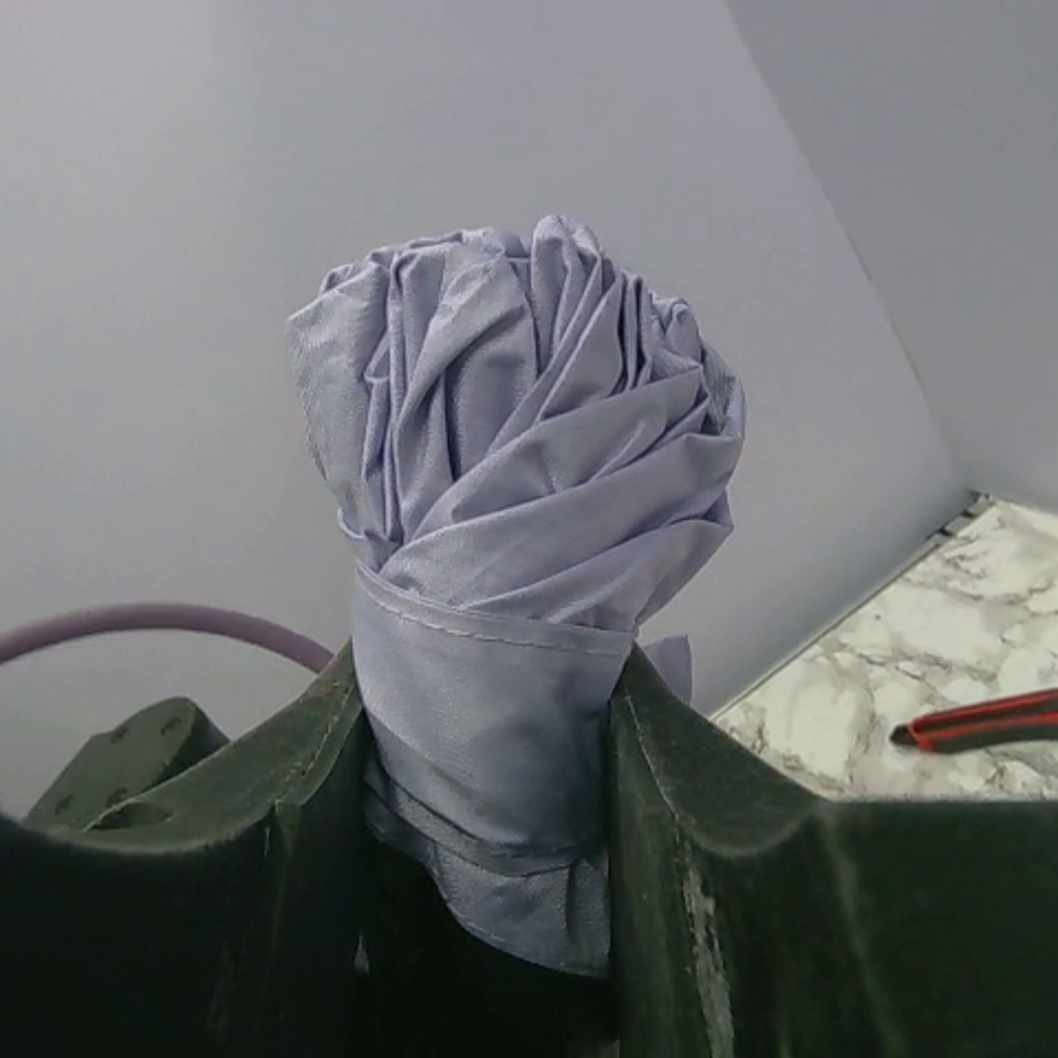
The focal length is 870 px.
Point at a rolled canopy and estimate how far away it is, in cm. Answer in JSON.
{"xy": [510, 552], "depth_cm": 10.2}
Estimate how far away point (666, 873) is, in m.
0.065
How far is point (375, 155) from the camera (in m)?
0.656
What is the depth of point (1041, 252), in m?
0.600
